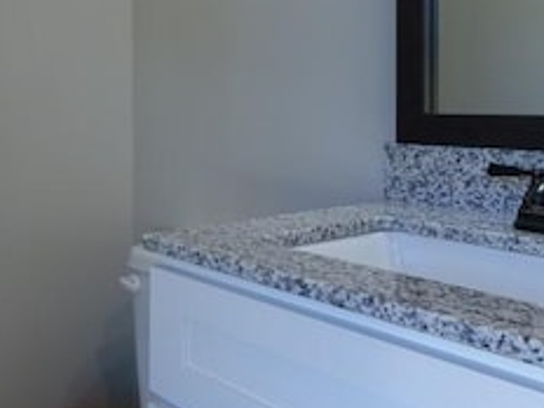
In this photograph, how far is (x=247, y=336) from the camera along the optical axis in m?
0.83

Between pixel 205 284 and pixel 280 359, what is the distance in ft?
0.46

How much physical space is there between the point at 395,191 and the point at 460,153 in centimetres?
14

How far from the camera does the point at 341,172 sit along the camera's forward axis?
4.71 feet

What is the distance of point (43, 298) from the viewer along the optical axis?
1687mm

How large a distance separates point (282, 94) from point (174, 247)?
2.25 ft

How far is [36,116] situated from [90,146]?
192 mm

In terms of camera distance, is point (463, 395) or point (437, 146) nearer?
point (463, 395)

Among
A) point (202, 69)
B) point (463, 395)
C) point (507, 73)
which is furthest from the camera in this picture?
point (202, 69)

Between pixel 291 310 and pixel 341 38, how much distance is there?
767 millimetres

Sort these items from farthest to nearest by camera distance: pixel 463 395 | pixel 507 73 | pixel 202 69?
pixel 202 69 → pixel 507 73 → pixel 463 395

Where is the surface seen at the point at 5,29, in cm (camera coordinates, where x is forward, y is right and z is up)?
(150, -65, 43)

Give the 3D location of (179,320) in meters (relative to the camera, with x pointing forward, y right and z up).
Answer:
(0.92, -0.13, -0.15)

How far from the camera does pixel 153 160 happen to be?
5.93 feet

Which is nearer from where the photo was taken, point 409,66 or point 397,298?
point 397,298

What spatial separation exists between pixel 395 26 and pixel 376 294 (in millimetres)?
737

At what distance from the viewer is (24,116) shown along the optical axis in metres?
1.57

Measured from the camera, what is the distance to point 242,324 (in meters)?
0.84

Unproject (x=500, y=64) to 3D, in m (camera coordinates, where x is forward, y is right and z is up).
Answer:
(1.24, 0.37, 0.25)

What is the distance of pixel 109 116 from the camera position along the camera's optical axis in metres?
1.78

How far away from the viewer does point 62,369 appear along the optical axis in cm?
176

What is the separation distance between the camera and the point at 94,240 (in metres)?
1.79
